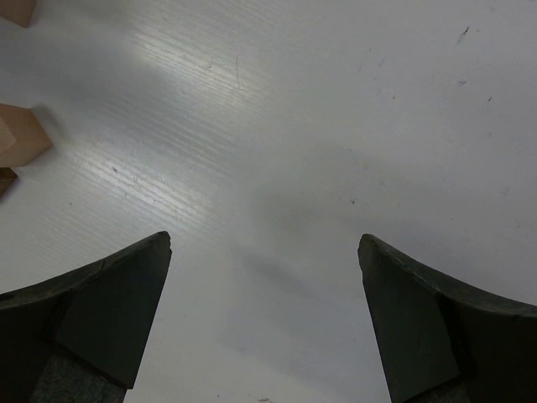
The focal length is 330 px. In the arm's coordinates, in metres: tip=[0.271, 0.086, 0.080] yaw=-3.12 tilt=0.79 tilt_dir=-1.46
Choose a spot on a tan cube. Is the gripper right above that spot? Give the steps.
Tan cube: pixel (25, 140)
Going straight down, the gripper lands at: (278, 217)
Offset right in the image ≈ -0.158 m
Offset up in the image ≈ 0.049 m
Image right, in the arm's axes = (cos(yaw), sin(yaw)) = (cos(-3.12), sin(-3.12)) = (-1.000, -0.022)
Image up, in the arm's axes = (-sin(yaw), cos(yaw)) = (0.022, -1.000)
Move = offset right × image right + offset up × image up = -0.158 × (-1.000, -0.022) + 0.049 × (0.022, -1.000) = (0.159, -0.046) m
New position = tip + move = (0.271, 0.086) + (0.159, -0.046) = (0.430, 0.040) m
Length of the move = √(0.159² + (-0.046)²) = 0.166 m
Lined up (within 0.02 m)? 0.166 ≥ 0.02, so no
